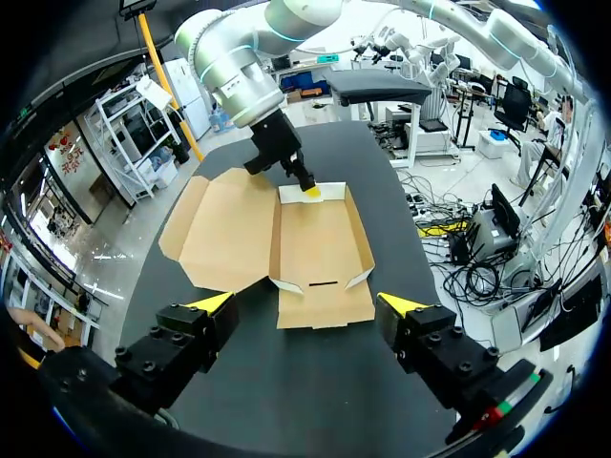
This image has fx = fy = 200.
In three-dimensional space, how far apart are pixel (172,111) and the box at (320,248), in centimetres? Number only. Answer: 411.6
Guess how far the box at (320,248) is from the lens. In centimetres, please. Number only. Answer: 35.2
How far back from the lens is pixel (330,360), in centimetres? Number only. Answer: 23.1
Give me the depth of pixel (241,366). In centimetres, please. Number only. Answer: 24.0
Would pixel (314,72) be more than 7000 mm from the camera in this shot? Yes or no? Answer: no
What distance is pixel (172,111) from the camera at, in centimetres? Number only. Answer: 272.8
